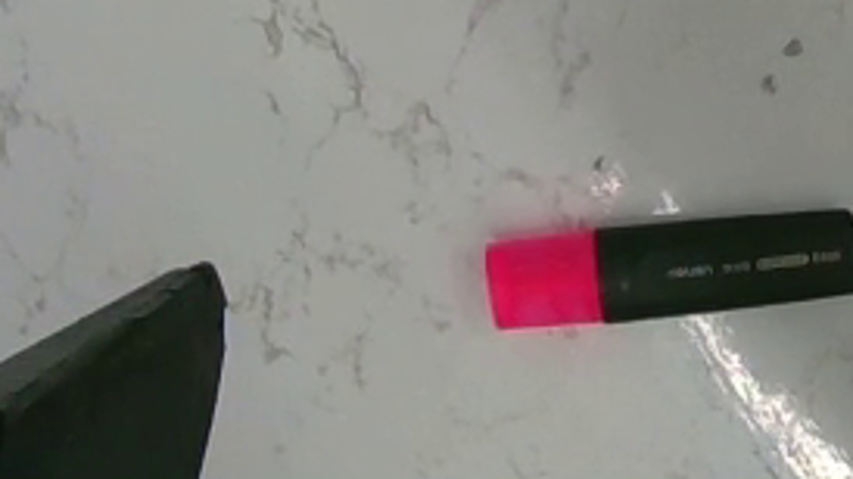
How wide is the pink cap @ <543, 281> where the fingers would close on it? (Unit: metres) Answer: 0.031 metres.
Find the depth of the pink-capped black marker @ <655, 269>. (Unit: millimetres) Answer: 342 millimetres.
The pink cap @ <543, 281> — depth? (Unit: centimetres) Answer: 34.8 centimetres.
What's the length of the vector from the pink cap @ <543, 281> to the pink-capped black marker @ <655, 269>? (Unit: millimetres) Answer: 32 millimetres.
